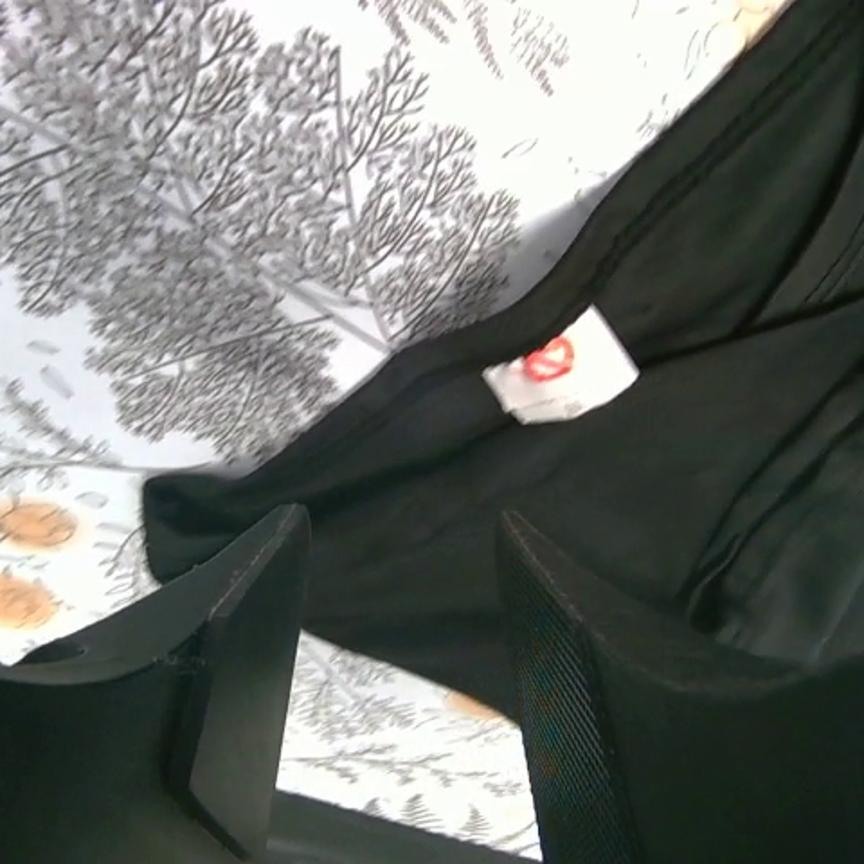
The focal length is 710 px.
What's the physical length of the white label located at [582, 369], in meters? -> 0.03
